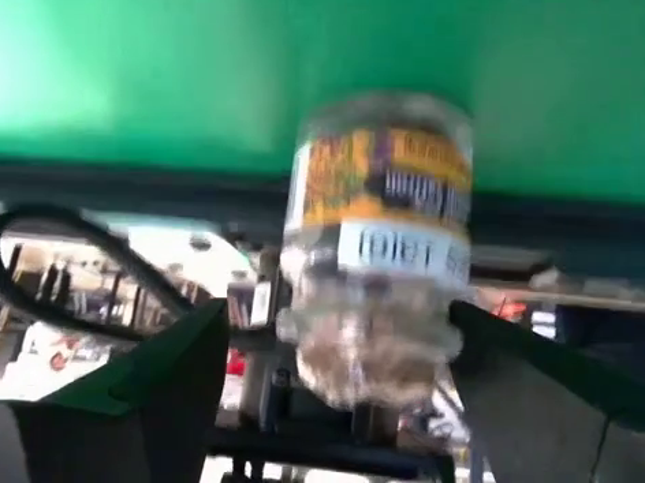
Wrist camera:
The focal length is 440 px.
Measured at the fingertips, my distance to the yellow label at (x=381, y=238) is 3.4cm.
